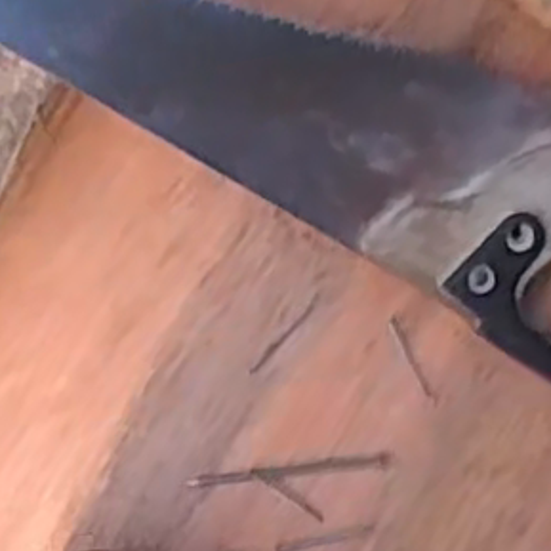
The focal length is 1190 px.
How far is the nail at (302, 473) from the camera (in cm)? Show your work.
Edges: (188, 485), (391, 459)
Real size ~ 10.7 cm
Apparent size = sqrt((391 - 188)**2 + (485 - 459)**2) = 205 px
Depth = focal length * real size / apparent size = 1190 * 10.7 / 205 = 62.1 cm
